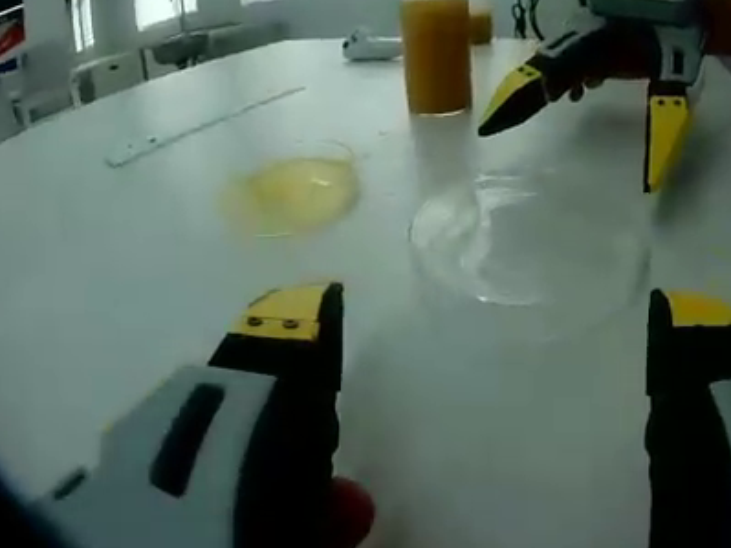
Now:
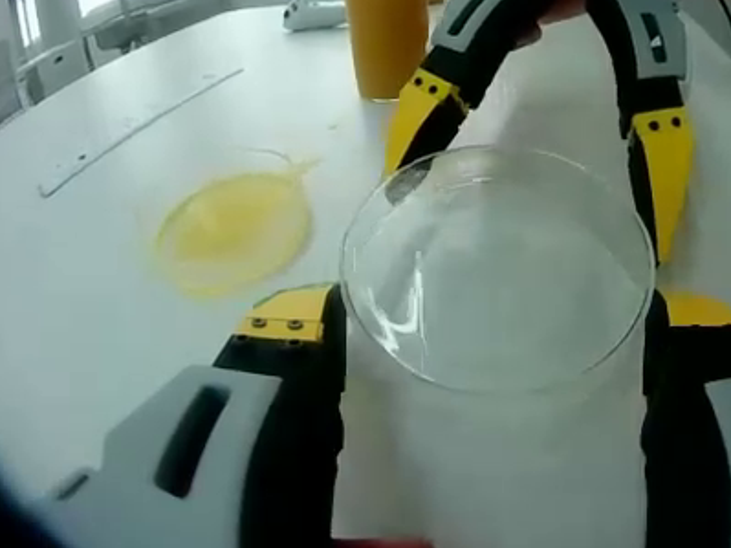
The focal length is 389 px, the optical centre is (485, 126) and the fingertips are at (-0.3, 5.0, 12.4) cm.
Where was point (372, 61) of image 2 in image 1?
[422, 83]
